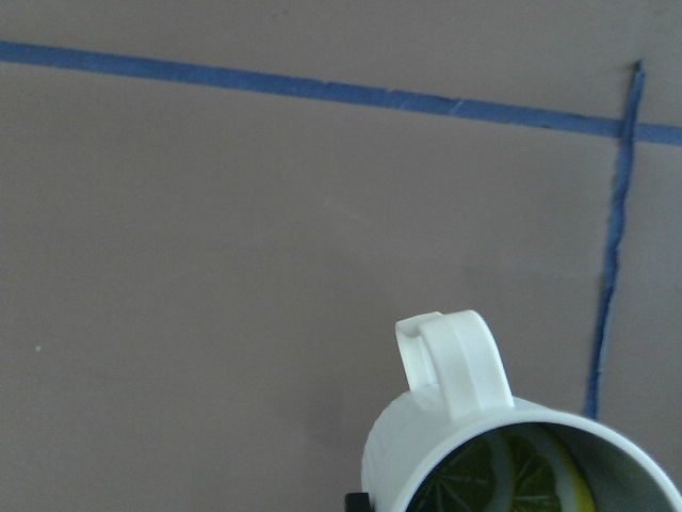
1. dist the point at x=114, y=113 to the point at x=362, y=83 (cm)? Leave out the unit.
11.9
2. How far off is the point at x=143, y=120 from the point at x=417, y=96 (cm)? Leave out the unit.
13.2
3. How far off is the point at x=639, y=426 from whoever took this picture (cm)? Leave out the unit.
25.6
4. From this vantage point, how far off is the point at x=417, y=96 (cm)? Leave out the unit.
24.3
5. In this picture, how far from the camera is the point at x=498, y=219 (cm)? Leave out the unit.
24.8
